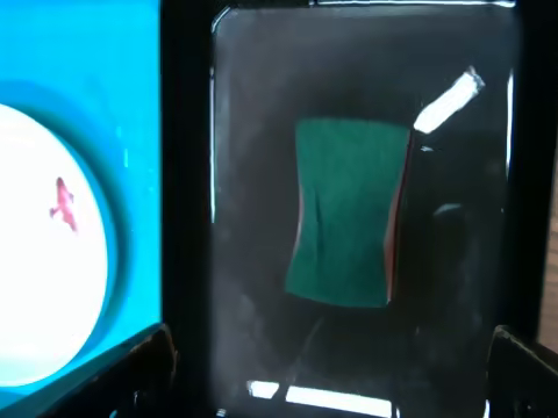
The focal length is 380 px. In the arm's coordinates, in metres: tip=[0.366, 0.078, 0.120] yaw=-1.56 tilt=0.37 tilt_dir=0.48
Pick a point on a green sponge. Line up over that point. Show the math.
Green sponge: at (345, 215)
Going straight down, the gripper lands at: (363, 258)
Gap right in the image ≈ -0.009 m
Gap up in the image ≈ 0.021 m
Image right, in the arm's axes = (cos(yaw), sin(yaw)) = (cos(-1.56), sin(-1.56)) = (0.011, -1.000)
Image up, in the arm's axes = (-sin(yaw), cos(yaw)) = (1.000, 0.011)
Move = gap right * image right + gap up * image up = -0.009 * (0.011, -1.000) + 0.021 * (1.000, 0.011) = (0.021, 0.009) m
New position = tip + move = (0.366, 0.078) + (0.021, 0.009) = (0.387, 0.087) m
Distance to move = sqrt(0.021^2 + 0.009^2) = 0.023 m
Lined up already (within 0.02 m)? 0.023 >= 0.02, so no
